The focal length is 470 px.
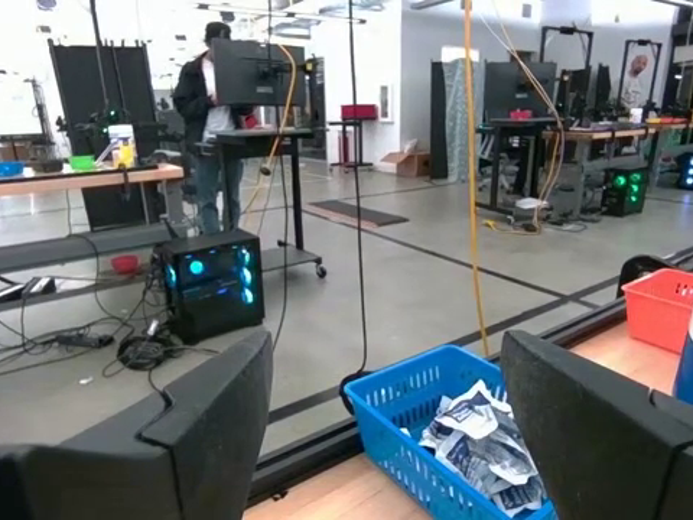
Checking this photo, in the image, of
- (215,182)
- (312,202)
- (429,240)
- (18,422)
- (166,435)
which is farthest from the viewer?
(312,202)

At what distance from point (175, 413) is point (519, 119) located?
3.622 metres

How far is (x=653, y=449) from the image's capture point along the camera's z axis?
61mm

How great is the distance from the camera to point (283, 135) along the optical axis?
2.240 meters

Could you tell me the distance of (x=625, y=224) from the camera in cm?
326.2

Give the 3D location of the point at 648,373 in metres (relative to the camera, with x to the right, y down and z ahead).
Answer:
(0.279, 0.105, 0.430)

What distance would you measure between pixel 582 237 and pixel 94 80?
10.293 ft

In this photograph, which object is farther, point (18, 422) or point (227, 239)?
point (227, 239)

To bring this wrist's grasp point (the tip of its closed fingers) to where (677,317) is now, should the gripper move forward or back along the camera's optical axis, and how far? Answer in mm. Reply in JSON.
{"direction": "forward", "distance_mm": 356}

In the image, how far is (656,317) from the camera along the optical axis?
48.1cm

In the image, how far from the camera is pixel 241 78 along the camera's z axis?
2143mm

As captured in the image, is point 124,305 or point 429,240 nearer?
point 124,305

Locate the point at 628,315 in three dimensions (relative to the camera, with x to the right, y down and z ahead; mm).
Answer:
(305, 60, 504)

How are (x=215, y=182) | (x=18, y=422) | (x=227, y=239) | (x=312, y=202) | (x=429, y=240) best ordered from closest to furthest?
(x=18, y=422), (x=227, y=239), (x=215, y=182), (x=429, y=240), (x=312, y=202)

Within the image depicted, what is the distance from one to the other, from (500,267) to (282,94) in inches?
57.34

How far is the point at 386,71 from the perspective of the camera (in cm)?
468.6

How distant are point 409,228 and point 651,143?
6.848 ft

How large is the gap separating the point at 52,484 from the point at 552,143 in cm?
386.5

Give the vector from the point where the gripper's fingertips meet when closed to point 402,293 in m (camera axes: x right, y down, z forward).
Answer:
(0.255, 0.143, 2.136)

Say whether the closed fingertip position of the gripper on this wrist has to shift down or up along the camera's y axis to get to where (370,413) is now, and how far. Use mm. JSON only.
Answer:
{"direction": "down", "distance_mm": 79}

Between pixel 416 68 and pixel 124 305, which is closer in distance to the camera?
pixel 124 305

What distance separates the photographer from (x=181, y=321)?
6.353 feet

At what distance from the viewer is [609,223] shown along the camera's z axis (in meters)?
3.316

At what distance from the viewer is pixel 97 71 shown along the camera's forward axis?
2666 mm

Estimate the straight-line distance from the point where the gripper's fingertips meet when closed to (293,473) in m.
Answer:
0.238

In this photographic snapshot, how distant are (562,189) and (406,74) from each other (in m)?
2.002

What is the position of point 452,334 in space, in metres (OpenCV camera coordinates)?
(0.421, 0.297, 1.867)
